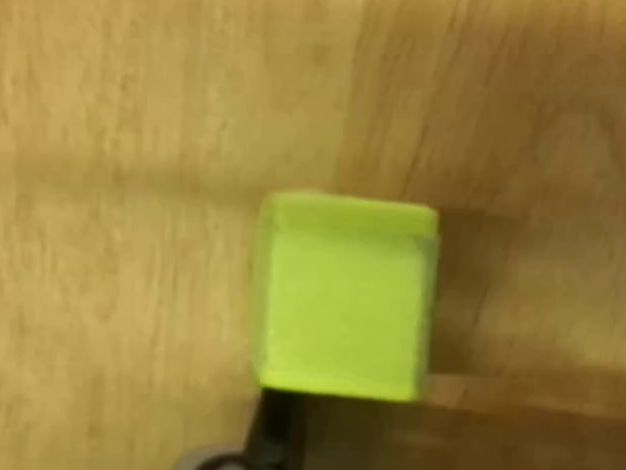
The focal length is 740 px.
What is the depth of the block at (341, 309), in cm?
12.6
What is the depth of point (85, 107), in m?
0.15
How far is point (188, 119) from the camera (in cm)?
14.8
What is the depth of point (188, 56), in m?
0.15
